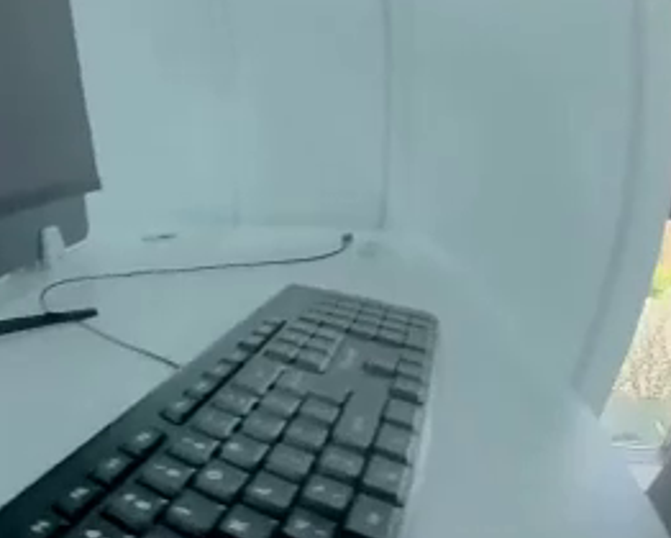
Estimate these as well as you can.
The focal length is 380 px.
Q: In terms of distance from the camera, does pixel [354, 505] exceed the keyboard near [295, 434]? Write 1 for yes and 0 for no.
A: 0
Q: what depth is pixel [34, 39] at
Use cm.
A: 29 cm
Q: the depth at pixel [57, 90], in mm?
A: 331 mm
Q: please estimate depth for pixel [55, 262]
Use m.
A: 0.45 m
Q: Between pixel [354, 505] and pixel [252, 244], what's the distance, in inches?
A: 21 in
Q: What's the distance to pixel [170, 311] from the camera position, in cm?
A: 34 cm
